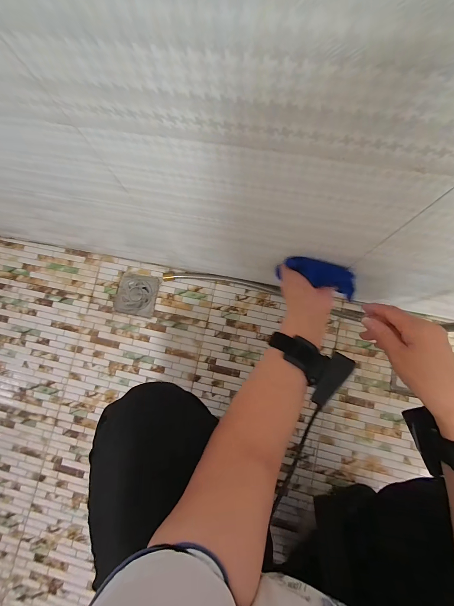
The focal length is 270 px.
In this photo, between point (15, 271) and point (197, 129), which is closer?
point (197, 129)

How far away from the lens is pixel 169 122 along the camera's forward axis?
0.647 feet

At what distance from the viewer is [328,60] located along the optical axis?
0.441 ft

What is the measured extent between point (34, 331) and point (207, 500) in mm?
644

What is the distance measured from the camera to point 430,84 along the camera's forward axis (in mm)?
136

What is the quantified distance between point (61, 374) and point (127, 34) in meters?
0.702

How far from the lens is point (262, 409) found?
31.5 centimetres

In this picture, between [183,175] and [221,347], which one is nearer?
[183,175]

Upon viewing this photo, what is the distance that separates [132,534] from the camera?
0.964 feet

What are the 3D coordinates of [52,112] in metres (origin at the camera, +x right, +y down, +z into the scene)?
(-0.137, -0.150, 0.214)

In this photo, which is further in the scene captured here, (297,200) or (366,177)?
(297,200)

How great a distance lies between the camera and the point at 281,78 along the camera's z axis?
0.148 meters

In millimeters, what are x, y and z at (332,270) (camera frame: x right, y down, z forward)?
(159, -50, 411)

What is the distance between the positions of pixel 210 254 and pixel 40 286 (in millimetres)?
446

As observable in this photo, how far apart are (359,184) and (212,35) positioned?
5.84 inches

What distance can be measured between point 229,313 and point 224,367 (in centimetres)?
12.5

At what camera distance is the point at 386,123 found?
163mm

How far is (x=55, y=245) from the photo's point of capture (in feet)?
2.325

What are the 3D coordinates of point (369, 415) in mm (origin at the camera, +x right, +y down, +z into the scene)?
(308, 243, 587)

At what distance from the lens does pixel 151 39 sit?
0.464 ft

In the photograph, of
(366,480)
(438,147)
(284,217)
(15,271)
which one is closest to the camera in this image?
(438,147)

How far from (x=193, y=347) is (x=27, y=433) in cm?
44.8

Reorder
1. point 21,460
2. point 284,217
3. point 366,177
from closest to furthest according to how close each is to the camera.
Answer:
point 366,177 < point 284,217 < point 21,460
